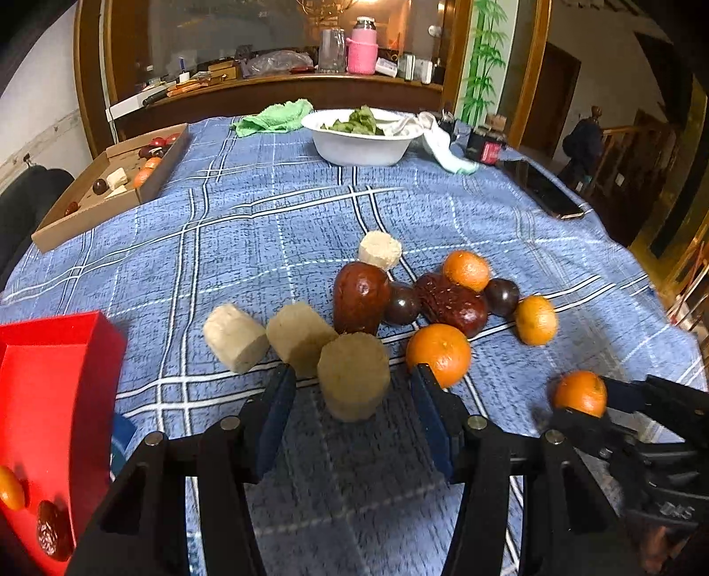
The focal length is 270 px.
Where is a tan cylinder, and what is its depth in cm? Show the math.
Pixel: (353, 381)
Endpoints: (318, 381), (390, 373)
Span in pixels = sqrt((390 - 318)**2 + (381 - 373)**2) = 72 px
Actual span ~ 3.0 cm
Distance = focal length * actual span / span in pixels = 270 * 3.0 / 72 = 11.2 cm
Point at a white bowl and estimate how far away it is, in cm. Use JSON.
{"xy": [359, 144], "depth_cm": 25.4}
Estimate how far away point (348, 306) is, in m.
0.129
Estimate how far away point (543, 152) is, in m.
3.262
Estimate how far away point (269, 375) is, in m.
0.135
